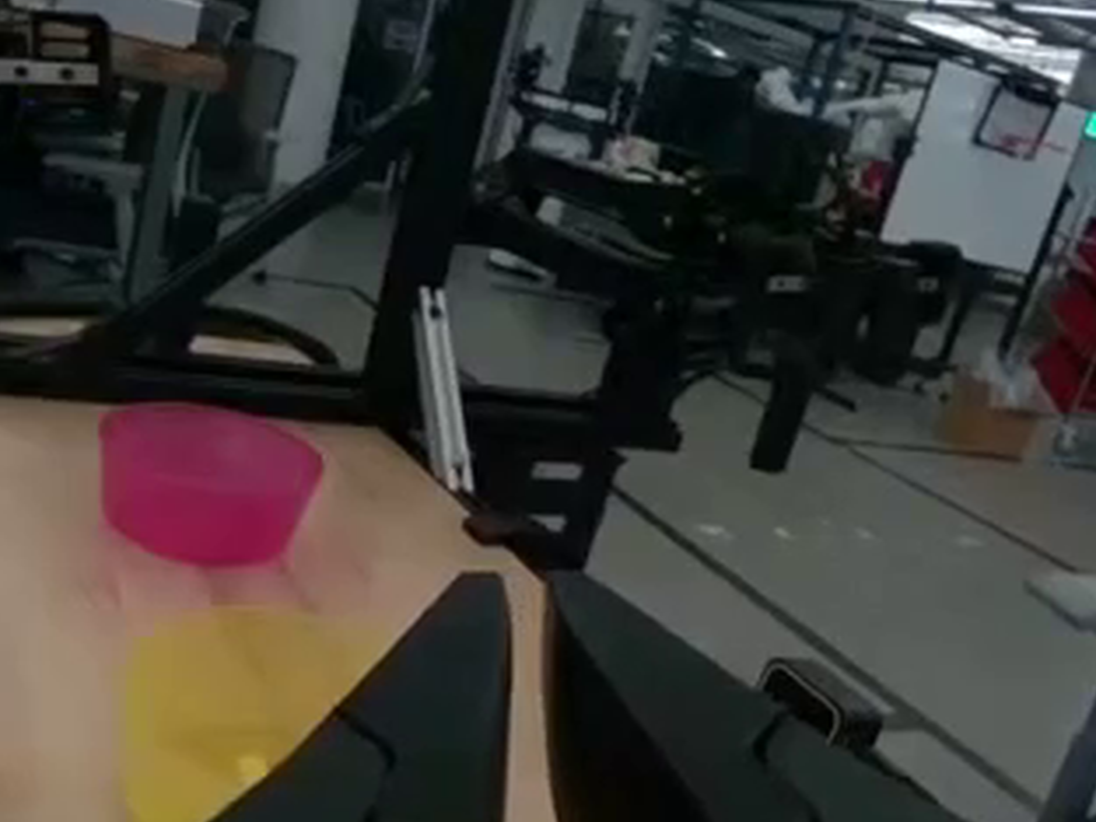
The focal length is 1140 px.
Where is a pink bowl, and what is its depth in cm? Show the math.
Location: (190, 501)
Edge pixels: (103, 486), (316, 486)
Span in the image = 316 - 103 = 213 px
True span ~ 10.8 cm
Distance = focal length * true span / span in the image = 1140 * 10.8 / 213 = 57.8 cm
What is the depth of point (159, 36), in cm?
242.9
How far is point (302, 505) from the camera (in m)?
0.583
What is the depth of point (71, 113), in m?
0.555
